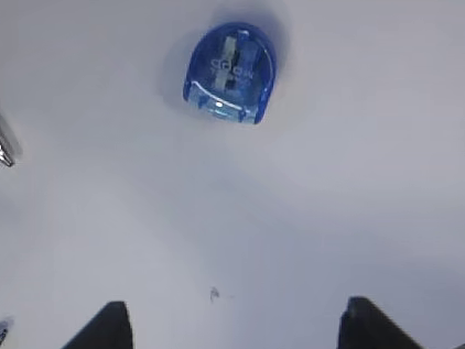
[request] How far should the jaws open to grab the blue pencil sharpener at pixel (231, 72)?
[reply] 3.7 cm
